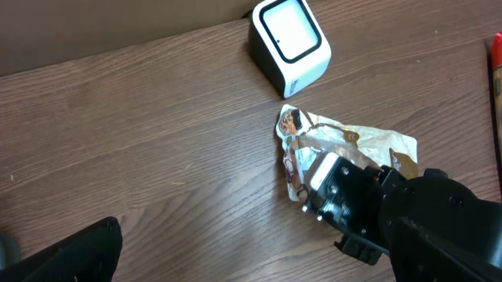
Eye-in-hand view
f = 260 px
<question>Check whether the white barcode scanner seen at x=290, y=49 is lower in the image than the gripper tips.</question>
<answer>no</answer>
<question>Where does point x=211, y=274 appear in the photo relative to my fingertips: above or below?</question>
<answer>below</answer>
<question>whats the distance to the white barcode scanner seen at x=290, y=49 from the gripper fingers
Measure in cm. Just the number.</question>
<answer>30.8</answer>
